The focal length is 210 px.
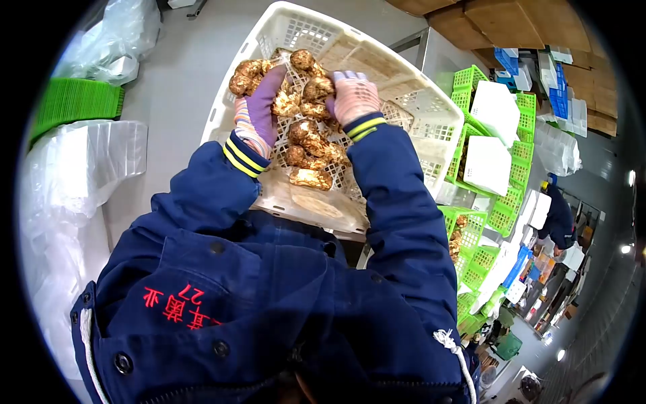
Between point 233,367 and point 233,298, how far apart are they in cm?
8.1

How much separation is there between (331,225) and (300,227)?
0.09m

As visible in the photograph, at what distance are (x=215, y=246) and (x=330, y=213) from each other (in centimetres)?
25.5

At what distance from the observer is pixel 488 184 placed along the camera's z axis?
0.61 m

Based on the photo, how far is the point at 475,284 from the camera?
74.5 centimetres

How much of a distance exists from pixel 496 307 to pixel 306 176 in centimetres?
216.8

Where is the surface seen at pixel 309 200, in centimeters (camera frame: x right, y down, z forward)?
(-5.3, -3.1, 42.0)

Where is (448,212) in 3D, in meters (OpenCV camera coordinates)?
(0.325, -0.009, 0.530)

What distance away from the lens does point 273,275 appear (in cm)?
18.4

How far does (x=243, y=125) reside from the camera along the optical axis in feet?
0.75

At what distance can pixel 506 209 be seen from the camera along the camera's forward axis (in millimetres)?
627

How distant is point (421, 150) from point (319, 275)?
44.6 cm

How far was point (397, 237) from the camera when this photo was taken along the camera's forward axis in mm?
297

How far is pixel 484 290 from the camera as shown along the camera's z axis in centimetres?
131.6

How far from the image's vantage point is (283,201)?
13.33 inches

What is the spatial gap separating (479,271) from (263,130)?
3.121 feet

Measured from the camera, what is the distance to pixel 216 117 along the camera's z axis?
249 mm

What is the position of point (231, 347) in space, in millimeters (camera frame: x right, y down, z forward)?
(-67, 86, 101)
